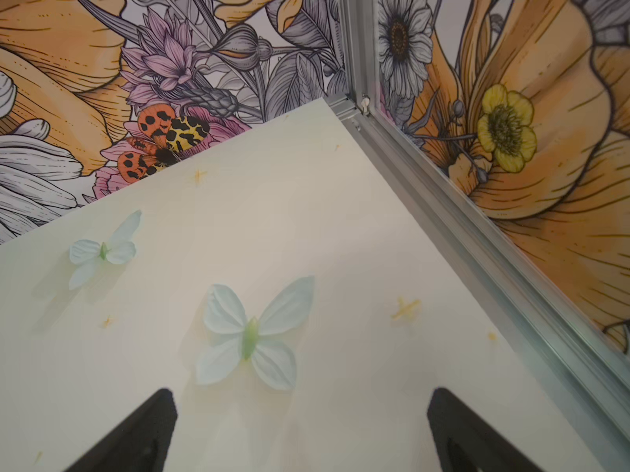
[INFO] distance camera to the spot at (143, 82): 12.8 inches
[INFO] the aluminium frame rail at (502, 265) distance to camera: 9.1 inches
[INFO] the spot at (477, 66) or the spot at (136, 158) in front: the spot at (477, 66)
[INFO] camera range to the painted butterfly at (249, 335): 8.6 inches
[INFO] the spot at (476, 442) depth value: 2.8 inches
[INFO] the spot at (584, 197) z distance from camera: 7.3 inches
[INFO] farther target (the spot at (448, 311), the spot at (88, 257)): the spot at (88, 257)
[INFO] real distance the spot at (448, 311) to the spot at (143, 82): 16.1 inches
